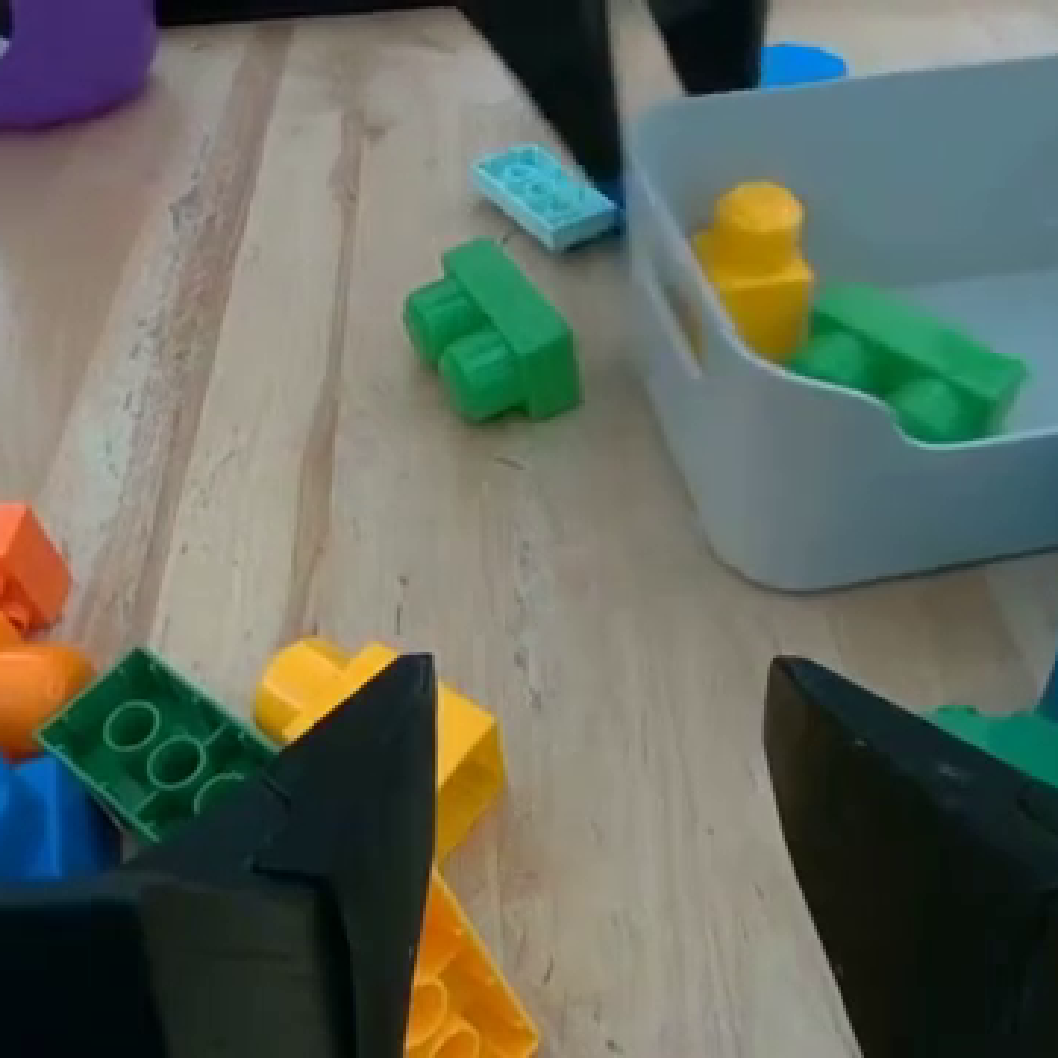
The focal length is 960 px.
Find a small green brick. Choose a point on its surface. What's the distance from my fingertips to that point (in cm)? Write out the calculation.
Where the fingertips would meet: pixel (614, 698), depth ≈ 10.9 cm
Small green brick: pixel (947, 383), depth ≈ 27.1 cm
Forward = object depth − fingertip depth = 27.1 − 10.9 = 16.2 cm
Right of the fingertips ≈ 11.1 cm
Down from the fingertips ≈ -6.2 cm
Total distance = √(forward² + right² + down²) = √(16.2² + 11.1² + (-6.2)²) = 20.6 cm
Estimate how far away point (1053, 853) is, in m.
0.063
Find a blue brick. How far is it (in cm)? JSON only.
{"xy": [530, 186], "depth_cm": 39.1}
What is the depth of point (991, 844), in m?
0.065
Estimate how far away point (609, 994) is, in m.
0.200
